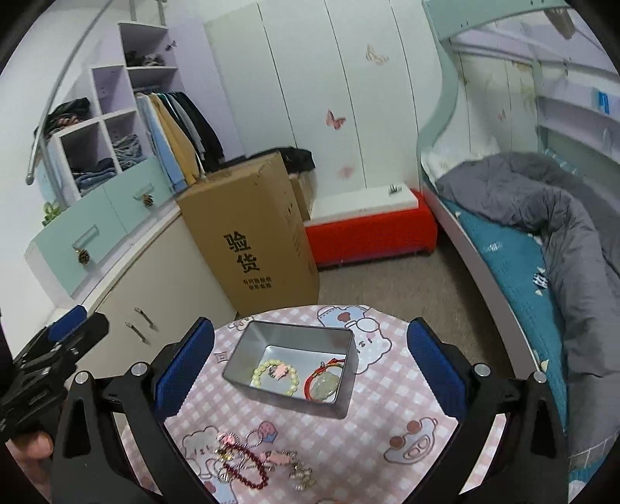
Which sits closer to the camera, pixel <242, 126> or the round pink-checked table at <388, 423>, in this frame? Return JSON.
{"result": "round pink-checked table at <388, 423>"}
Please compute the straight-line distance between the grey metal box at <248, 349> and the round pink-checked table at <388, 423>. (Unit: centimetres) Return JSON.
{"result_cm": 20}
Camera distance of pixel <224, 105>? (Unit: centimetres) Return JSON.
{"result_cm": 121}
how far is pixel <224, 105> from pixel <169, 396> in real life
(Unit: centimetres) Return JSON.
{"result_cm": 157}
